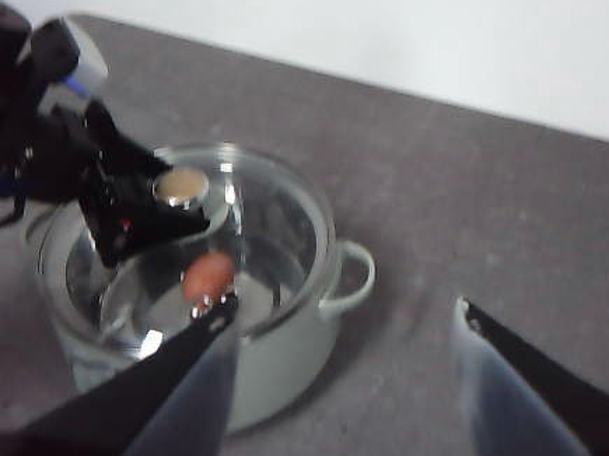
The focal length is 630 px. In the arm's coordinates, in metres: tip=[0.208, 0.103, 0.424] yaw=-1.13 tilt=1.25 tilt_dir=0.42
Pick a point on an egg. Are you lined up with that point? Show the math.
Egg: pixel (207, 274)
Going straight down, the gripper lands: below the image
Offset right in the image ≈ -0.103 m
Offset up in the image ≈ 0.295 m
Image right, in the arm's axes = (cos(yaw), sin(yaw)) = (cos(-1.13), sin(-1.13)) = (0.427, -0.904)
Image up, in the arm's axes = (-sin(yaw), cos(yaw)) = (0.904, 0.427)
Move = offset right × image right + offset up × image up = -0.103 × (0.427, -0.904) + 0.295 × (0.904, 0.427) = (0.223, 0.219) m
Target = tip + move = (0.208, 0.103) + (0.223, 0.219) = (0.431, 0.322) m
Distance to move = √(0.223² + 0.219²) = 0.313 m
Lined up (within 0.02 m)? 0.313 ≥ 0.02, so no
